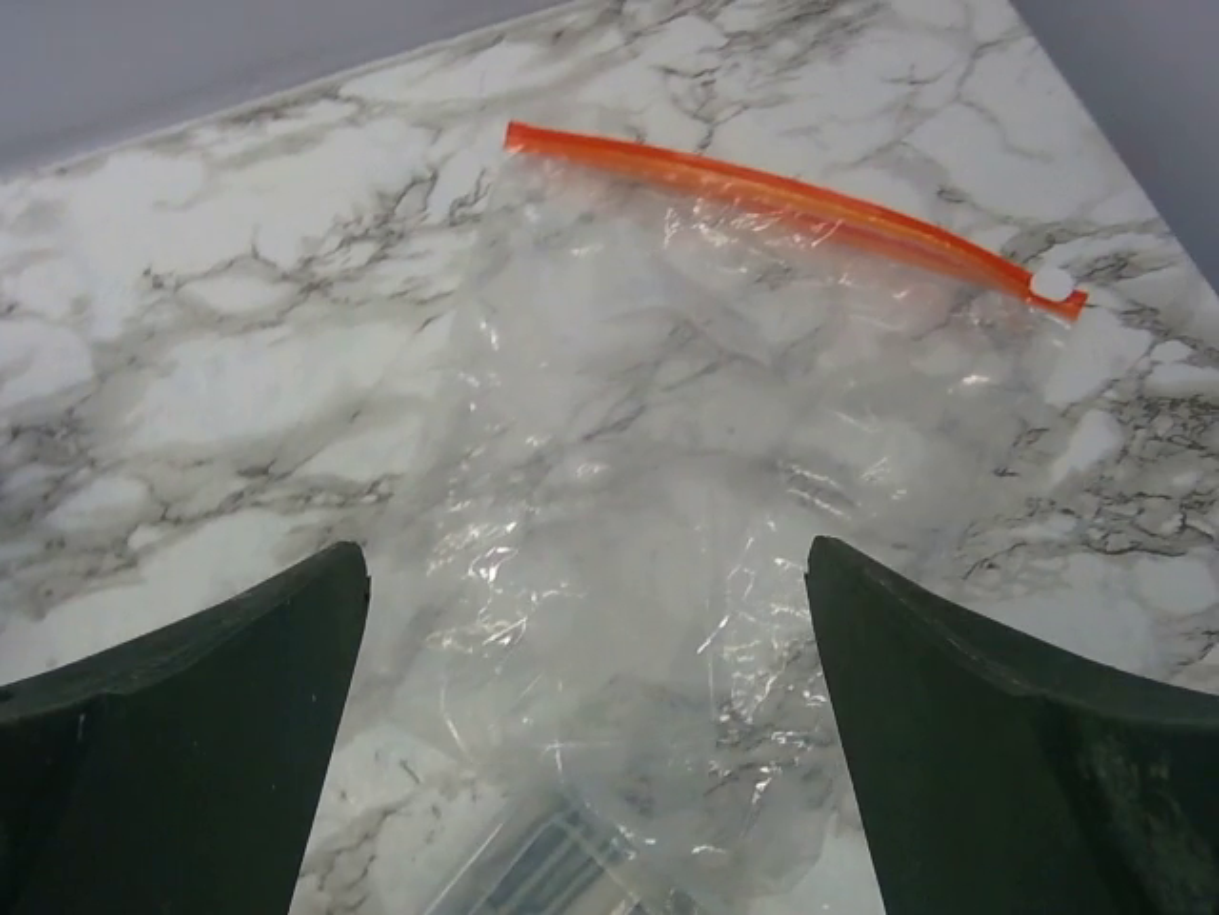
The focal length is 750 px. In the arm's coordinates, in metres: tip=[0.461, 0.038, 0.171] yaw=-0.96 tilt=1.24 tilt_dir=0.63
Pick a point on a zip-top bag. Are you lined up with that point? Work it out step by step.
Zip-top bag: pixel (726, 441)
Spot straight below the gripper: (624, 652)
Gap right in the image ~ 0.045 m
Gap up in the image ~ 0.087 m
Image right, in the arm's axes = (cos(yaw), sin(yaw)) = (cos(-0.96), sin(-0.96)) = (0.574, -0.819)
Image up, in the arm's axes = (-sin(yaw), cos(yaw)) = (0.819, 0.574)
Move = gap right * image right + gap up * image up = 0.045 * (0.574, -0.819) + 0.087 * (0.819, 0.574) = (0.097, 0.013) m
New position = tip + move = (0.461, 0.038) + (0.097, 0.013) = (0.558, 0.051) m
Length of the move = sqrt(0.097**2 + 0.013**2) = 0.098 m
Lined up (within 0.02 m)? 0.098 >= 0.02, so no
